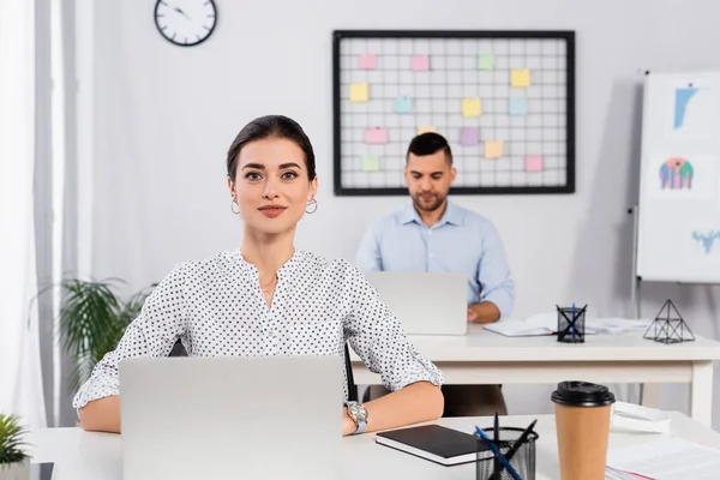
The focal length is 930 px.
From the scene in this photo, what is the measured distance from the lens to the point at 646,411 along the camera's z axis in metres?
1.69

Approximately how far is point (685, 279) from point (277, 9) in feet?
6.91

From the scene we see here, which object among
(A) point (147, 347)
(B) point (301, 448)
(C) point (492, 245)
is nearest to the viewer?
(B) point (301, 448)

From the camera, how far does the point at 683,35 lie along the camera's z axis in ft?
13.9

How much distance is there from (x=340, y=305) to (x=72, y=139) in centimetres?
252

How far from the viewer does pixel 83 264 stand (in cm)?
398

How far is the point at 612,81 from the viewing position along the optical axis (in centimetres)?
420

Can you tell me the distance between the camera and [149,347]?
1.69 m

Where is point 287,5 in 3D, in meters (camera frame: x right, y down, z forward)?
(-0.32, -1.03, 4.09)

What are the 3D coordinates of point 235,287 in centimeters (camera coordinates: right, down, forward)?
(-23, 9, 174)

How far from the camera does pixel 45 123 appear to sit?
3.79 meters

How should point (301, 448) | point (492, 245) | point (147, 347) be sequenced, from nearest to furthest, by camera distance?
point (301, 448), point (147, 347), point (492, 245)

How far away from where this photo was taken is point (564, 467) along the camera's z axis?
1301 millimetres

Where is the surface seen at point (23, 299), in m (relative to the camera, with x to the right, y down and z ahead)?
(-1.18, 0.21, 3.28)

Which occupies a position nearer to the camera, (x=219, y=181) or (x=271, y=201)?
(x=271, y=201)

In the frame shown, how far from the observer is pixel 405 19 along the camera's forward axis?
13.5 ft

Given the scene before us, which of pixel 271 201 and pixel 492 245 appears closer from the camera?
pixel 271 201

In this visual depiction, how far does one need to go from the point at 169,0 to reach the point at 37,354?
5.21ft

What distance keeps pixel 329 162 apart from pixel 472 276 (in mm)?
847

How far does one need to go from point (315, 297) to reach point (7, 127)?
1.87 m

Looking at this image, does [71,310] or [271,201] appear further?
[71,310]

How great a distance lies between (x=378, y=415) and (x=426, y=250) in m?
2.19

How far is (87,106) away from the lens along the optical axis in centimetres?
396
